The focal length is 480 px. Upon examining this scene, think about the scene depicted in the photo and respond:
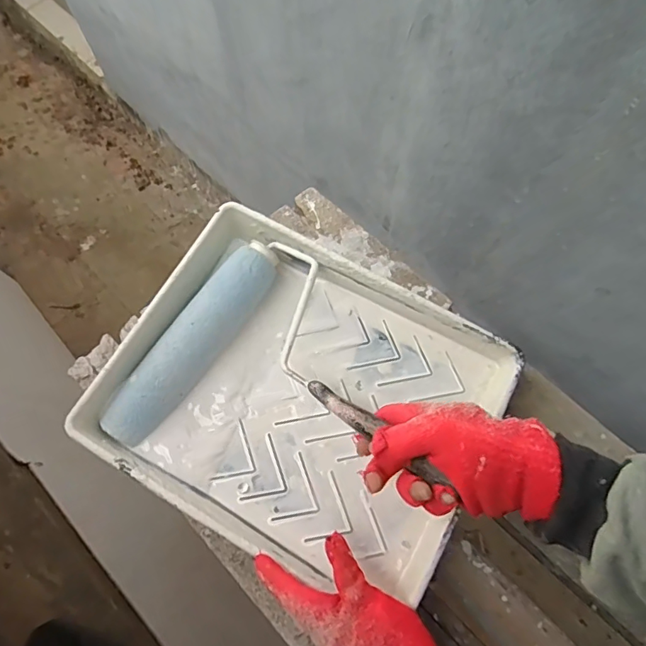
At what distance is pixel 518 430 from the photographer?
0.334 meters

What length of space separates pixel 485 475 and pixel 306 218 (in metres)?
0.383

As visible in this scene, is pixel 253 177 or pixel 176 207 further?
pixel 176 207

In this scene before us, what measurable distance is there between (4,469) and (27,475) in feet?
0.135

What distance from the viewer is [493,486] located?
1.064 feet

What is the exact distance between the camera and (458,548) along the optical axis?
0.476 metres

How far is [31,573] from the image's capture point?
2.810 ft

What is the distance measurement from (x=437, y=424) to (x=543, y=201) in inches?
18.80

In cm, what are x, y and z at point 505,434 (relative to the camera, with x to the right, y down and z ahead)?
(12.4, 7.6, 33.0)

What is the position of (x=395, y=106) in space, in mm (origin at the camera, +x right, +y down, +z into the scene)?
(114, -339, 758)

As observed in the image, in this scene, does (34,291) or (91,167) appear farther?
(91,167)

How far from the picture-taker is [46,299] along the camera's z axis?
1676 mm

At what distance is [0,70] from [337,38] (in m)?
1.974

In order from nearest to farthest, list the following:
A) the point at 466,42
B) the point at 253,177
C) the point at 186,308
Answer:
the point at 186,308, the point at 466,42, the point at 253,177

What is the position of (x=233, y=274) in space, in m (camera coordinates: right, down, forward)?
(-0.092, -0.050, 0.498)

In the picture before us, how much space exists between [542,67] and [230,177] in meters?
1.196

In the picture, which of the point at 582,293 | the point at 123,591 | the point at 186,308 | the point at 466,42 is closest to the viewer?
the point at 186,308

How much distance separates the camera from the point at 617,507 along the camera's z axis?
29.1cm

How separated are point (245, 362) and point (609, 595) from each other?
1.192 ft

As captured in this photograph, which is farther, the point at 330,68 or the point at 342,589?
the point at 330,68

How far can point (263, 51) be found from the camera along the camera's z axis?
93.0 centimetres

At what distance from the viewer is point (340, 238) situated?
1.937 ft

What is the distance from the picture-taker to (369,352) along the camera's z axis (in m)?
0.507
